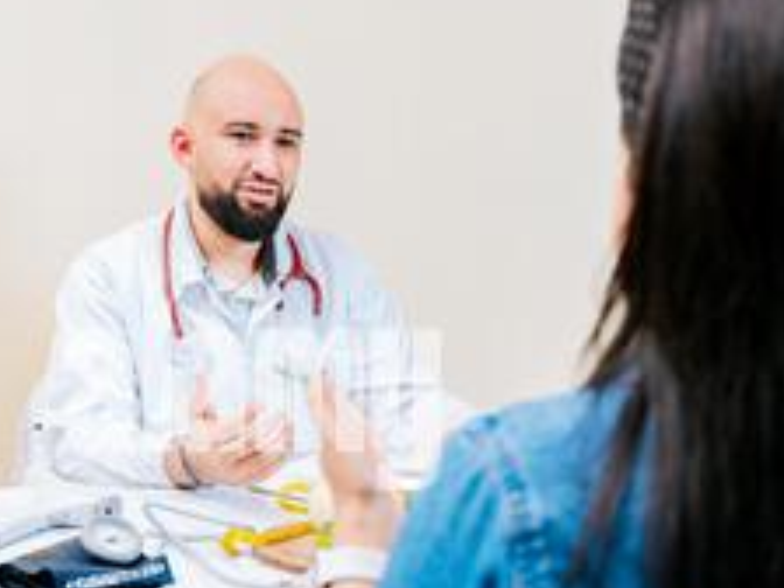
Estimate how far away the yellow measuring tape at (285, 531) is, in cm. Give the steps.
Endpoints: (219, 536), (328, 521)
Physical size ≈ 14.2 cm
Apparent size = √((328 - 219)² + (536 - 521)²) = 110 px
Focal length ≈ 1210 px
Depth = focal length × physical size / apparent size = 1210 × 14.2 / 110 = 156.2 cm
